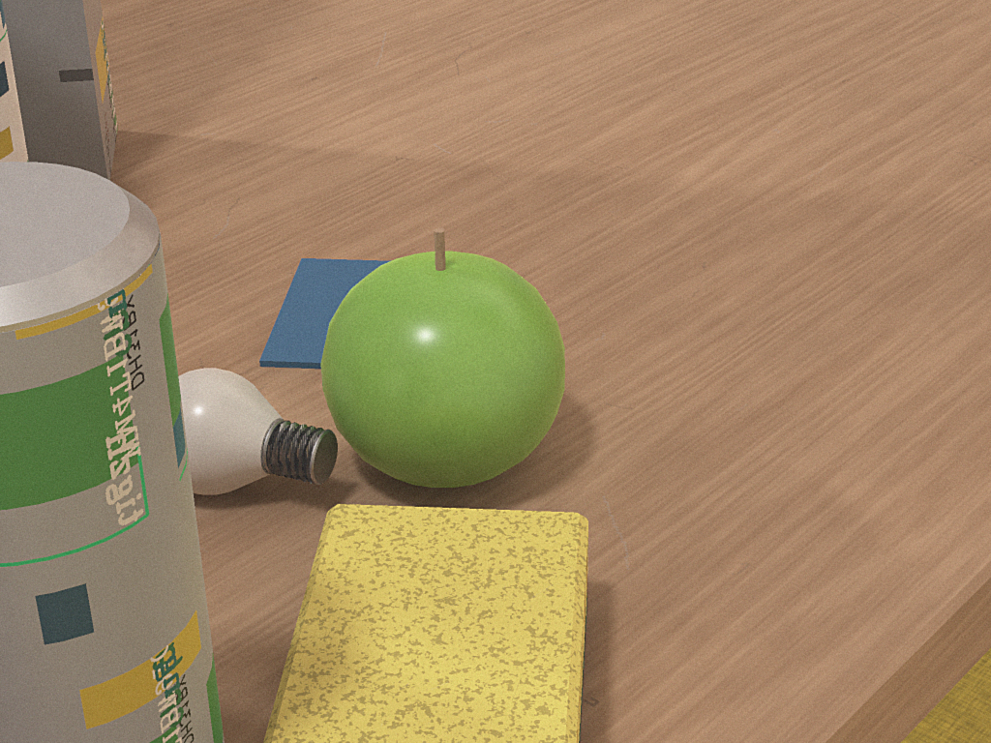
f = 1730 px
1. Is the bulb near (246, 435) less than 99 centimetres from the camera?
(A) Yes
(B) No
A
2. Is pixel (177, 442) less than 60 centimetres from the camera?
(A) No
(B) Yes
B
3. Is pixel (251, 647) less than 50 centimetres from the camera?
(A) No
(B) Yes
B
